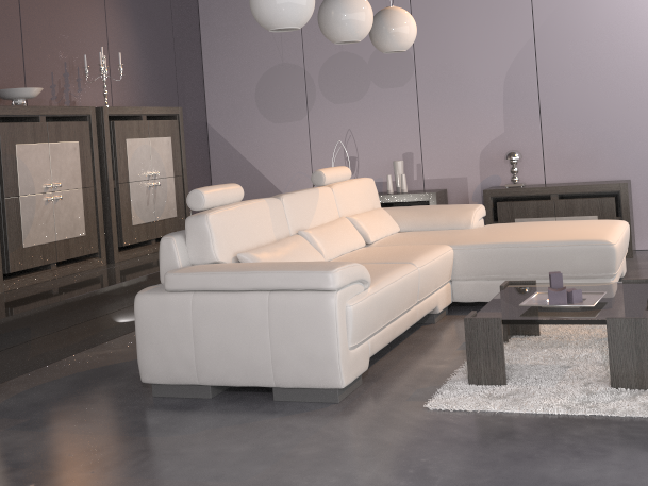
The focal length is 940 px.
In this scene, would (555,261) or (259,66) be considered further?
(259,66)

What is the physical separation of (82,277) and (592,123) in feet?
13.2

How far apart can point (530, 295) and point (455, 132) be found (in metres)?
3.63

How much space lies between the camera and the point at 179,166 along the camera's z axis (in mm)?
7285

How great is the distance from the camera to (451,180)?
25.6 feet

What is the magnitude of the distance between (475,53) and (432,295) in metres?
3.19

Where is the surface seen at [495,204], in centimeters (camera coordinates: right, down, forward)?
(134, -30, 740)

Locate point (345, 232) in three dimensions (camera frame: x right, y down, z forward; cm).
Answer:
(12, -6, 530)

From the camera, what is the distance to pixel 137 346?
407 centimetres

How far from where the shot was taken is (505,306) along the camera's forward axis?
406 cm

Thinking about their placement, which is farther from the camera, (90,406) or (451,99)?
(451,99)

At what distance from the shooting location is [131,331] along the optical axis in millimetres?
5592

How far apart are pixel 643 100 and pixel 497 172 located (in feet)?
4.14

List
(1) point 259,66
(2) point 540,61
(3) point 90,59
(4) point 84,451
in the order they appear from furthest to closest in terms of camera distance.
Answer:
1. (1) point 259,66
2. (2) point 540,61
3. (3) point 90,59
4. (4) point 84,451

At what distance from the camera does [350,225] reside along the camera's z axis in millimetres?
5446

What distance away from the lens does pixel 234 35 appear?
27.3 feet

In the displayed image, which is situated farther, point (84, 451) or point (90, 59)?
point (90, 59)

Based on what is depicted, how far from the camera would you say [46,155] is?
5.79 meters

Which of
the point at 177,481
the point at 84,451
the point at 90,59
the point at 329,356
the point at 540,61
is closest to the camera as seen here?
the point at 177,481

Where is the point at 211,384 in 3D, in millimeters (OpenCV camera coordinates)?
(-465, 578, 3970)

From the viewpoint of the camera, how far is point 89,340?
522 centimetres

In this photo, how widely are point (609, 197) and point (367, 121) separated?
2.13 meters

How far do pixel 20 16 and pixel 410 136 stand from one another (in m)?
3.29
